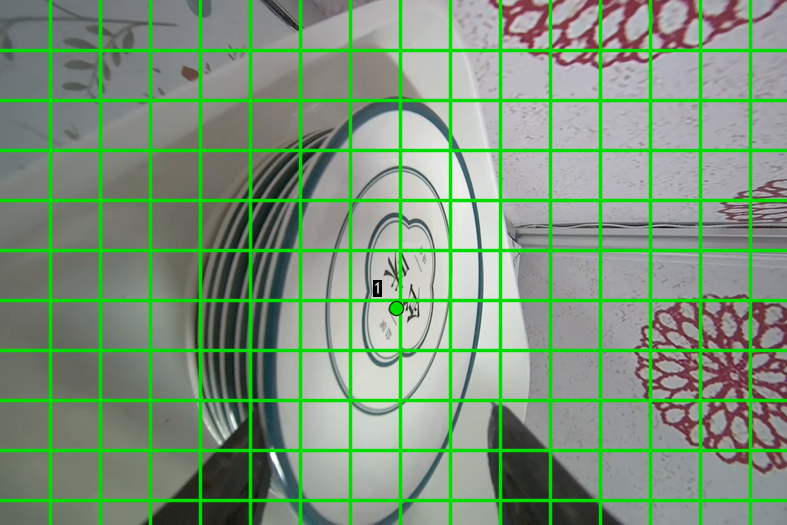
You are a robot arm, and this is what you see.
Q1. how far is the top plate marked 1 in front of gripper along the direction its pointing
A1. 6.8 cm

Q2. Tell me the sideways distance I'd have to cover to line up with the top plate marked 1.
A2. 0.5 cm to the right

